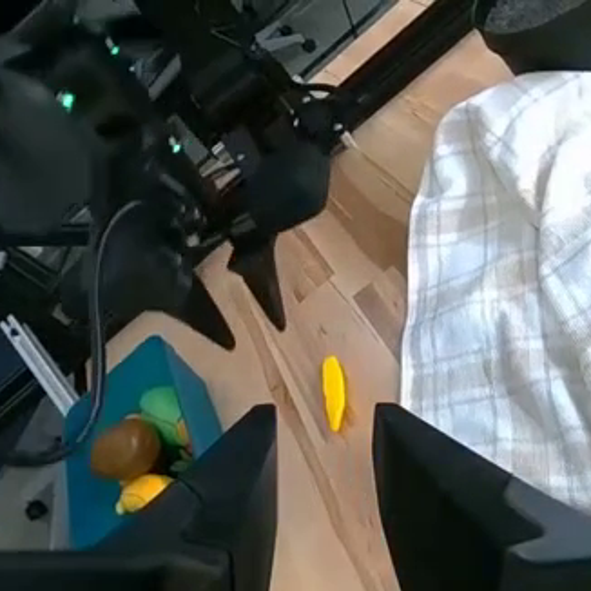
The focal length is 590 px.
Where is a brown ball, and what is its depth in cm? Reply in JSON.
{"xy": [125, 450], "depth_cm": 47.7}
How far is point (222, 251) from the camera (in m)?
0.693
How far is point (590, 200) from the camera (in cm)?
38.5
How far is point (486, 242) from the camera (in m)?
0.451
